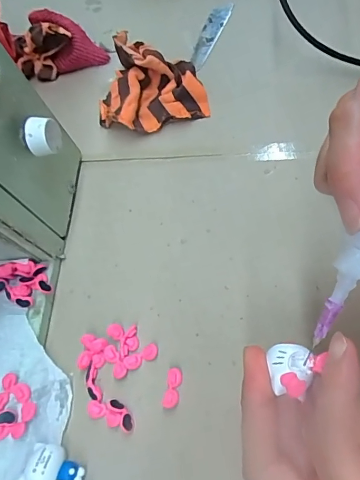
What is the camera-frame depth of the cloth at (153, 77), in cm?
38.5
